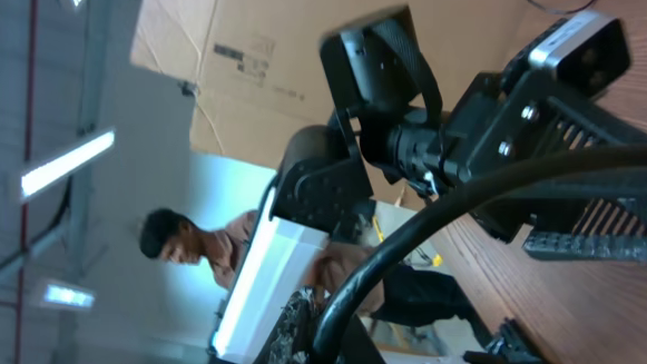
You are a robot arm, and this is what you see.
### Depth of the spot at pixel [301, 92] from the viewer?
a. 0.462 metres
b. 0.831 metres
b

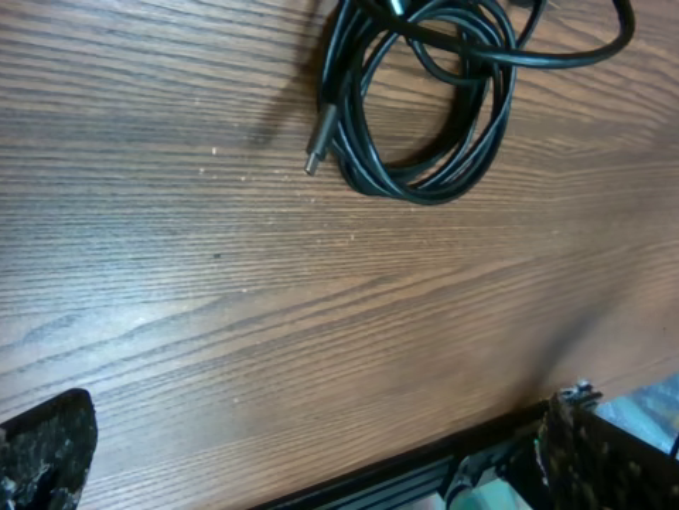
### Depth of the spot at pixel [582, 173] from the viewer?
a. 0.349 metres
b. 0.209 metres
a

